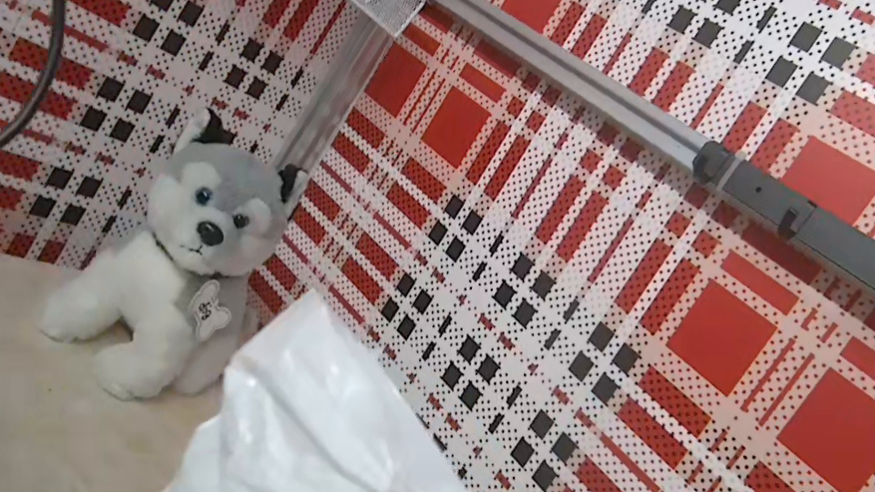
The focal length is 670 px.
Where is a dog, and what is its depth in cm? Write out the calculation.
Position in the image: (170, 284)
Edge pixels: (99, 381), (270, 167)
Apparent span = sqrt((270 - 99)^2 + (381 - 167)^2) = 274 px
Real span ≈ 22.5 cm
Distance from the camera = focal length * real span / apparent span = 670 * 22.5 / 274 = 55.0 cm
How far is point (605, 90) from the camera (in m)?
0.65
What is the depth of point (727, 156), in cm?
57.2
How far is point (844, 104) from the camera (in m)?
0.57
